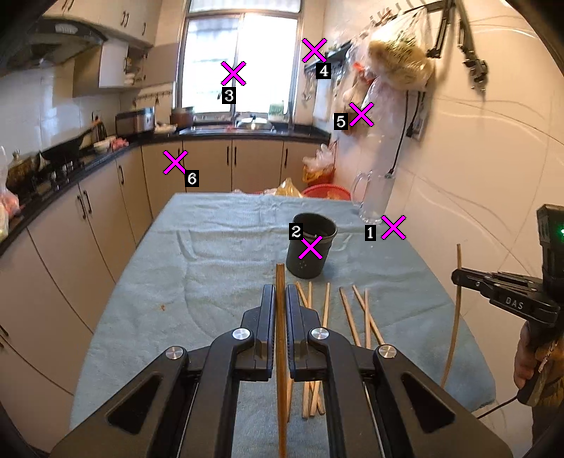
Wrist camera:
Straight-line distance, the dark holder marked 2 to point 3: 2.05 m.
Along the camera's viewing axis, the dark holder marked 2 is 0.36 m out.
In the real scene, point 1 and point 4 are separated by 1.90 m, point to point.
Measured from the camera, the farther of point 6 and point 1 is point 6.
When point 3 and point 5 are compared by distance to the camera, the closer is point 5.
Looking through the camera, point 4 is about 1.46 m away.
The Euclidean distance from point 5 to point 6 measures 1.31 m.
